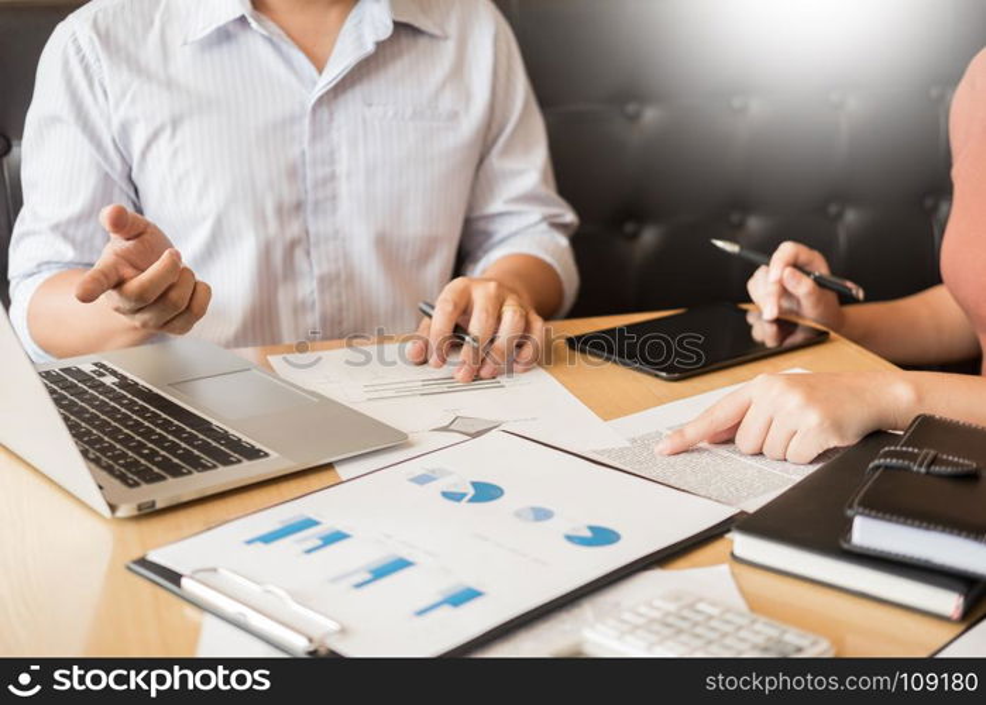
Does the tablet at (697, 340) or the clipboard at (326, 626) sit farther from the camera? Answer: tablet
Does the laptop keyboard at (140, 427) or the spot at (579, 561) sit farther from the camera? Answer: laptop keyboard at (140, 427)
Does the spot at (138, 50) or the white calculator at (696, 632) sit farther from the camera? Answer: spot at (138, 50)
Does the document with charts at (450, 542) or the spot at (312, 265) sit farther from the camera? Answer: spot at (312, 265)
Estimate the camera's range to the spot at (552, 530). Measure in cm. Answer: 116.4
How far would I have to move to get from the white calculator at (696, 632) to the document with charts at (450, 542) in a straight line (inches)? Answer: 7.4
